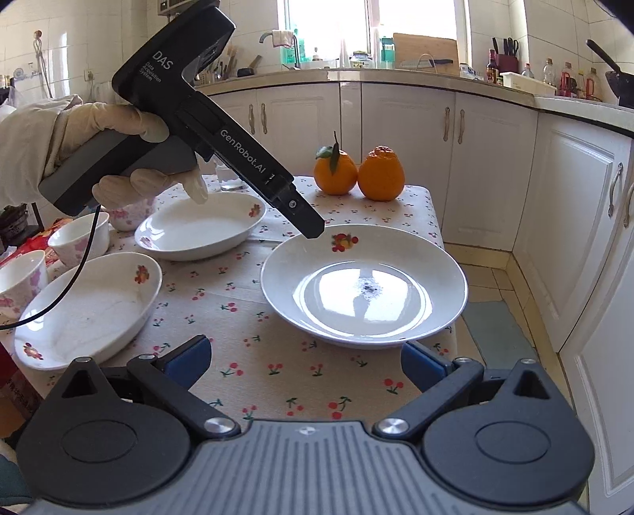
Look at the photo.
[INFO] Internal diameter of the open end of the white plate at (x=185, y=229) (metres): 0.169 m
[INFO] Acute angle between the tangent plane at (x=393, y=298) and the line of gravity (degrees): 90 degrees
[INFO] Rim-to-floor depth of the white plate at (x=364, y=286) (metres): 0.029 m
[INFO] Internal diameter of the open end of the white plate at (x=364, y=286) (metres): 0.167 m
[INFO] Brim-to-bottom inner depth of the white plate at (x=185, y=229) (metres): 0.031 m
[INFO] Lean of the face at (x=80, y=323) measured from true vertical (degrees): 88 degrees
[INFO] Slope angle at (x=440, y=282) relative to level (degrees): 54 degrees
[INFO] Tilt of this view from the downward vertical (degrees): 59 degrees
